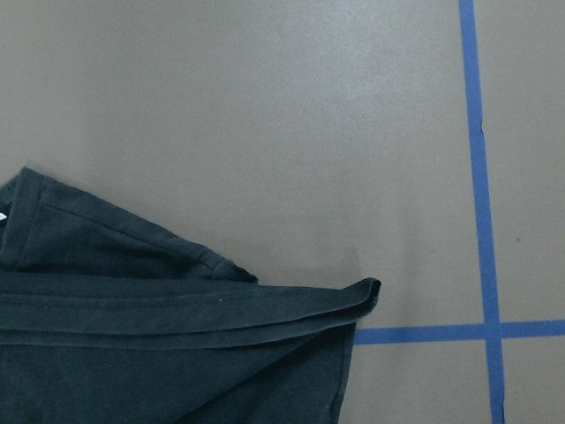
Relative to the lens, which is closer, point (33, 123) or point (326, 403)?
point (326, 403)

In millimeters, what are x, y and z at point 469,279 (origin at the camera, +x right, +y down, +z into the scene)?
(119, 44, 263)

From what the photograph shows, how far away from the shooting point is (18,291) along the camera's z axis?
267 millimetres

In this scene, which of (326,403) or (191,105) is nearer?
(326,403)

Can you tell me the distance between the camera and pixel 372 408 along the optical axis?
0.843ft

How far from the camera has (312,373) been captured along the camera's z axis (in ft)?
0.834

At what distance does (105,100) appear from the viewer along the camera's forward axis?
27.8 cm

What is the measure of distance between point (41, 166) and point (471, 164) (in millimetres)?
288

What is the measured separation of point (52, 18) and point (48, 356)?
0.230 m

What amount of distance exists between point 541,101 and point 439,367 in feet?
0.616

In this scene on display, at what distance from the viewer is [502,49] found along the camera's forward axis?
0.275 m

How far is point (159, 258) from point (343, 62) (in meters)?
0.180

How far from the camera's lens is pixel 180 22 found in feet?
0.923

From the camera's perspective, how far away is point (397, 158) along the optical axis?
27.0cm

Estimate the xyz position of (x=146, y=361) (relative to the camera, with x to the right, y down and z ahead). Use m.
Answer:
(-0.088, 0.096, 0.260)

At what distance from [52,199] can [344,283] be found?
0.201 metres

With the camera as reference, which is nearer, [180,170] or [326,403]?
[326,403]

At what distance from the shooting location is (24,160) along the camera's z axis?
10.90 inches

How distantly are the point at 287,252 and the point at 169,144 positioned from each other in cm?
10.7

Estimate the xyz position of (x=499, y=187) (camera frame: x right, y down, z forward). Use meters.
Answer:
(0.141, -0.015, 0.267)

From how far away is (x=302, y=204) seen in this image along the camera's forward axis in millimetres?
269
